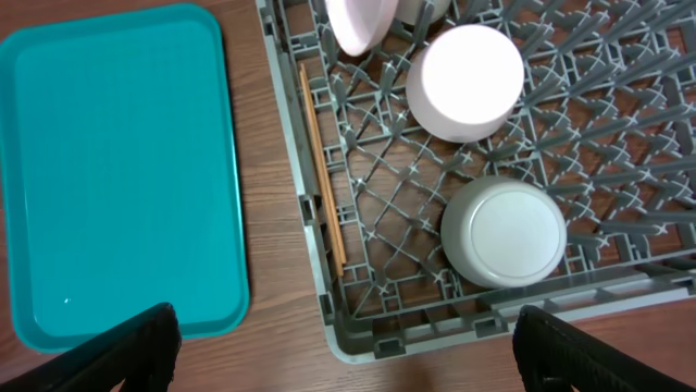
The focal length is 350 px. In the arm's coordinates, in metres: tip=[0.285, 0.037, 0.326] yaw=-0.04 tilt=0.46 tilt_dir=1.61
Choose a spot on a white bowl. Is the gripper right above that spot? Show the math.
White bowl: pixel (470, 82)
Spot straight below the gripper: (356, 231)
Error right in the image ≈ 0.110 m
Error up in the image ≈ 0.151 m
Image right, in the arm's axes = (cos(yaw), sin(yaw)) = (cos(-0.04), sin(-0.04)) = (0.999, -0.040)
Image up, in the arm's axes = (-sin(yaw), cos(yaw)) = (0.040, 0.999)
Move = error right × image right + error up × image up = 0.110 × (0.999, -0.040) + 0.151 × (0.040, 0.999) = (0.116, 0.146) m
Target = tip + move = (0.285, 0.037) + (0.116, 0.146) = (0.401, 0.183) m
Length of the move = √(0.116² + 0.146²) = 0.186 m
Lined up (within 0.02 m)? 0.186 ≥ 0.02, so no
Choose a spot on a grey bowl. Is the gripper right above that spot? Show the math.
Grey bowl: pixel (506, 231)
Spot straight below the gripper: (356, 231)
Error right in the image ≈ 0.142 m
Error up in the image ≈ 0.009 m
Image right, in the arm's axes = (cos(yaw), sin(yaw)) = (cos(-0.04), sin(-0.04)) = (0.999, -0.040)
Image up, in the arm's axes = (-sin(yaw), cos(yaw)) = (0.040, 0.999)
Move = error right × image right + error up × image up = 0.142 × (0.999, -0.040) + 0.009 × (0.040, 0.999) = (0.142, 0.003) m
Target = tip + move = (0.285, 0.037) + (0.142, 0.003) = (0.427, 0.040) m
Length of the move = √(0.142² + 0.003²) = 0.142 m
Lined up (within 0.02 m)? 0.142 ≥ 0.02, so no
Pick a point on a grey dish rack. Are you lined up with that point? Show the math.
Grey dish rack: pixel (359, 328)
Spot straight below the gripper: (356, 231)
Error right in the image ≈ 0.005 m
Error up in the image ≈ -0.104 m
Image right, in the arm's axes = (cos(yaw), sin(yaw)) = (cos(-0.04), sin(-0.04)) = (0.999, -0.040)
Image up, in the arm's axes = (-sin(yaw), cos(yaw)) = (0.040, 0.999)
Move = error right × image right + error up × image up = 0.005 × (0.999, -0.040) + (-0.104) × (0.040, 0.999) = (0.001, -0.104) m
Target = tip + move = (0.285, 0.037) + (0.001, -0.104) = (0.286, -0.067) m
Length of the move = √(0.001² + (-0.104)²) = 0.104 m
Lined up (within 0.02 m)? 0.104 ≥ 0.02, so no
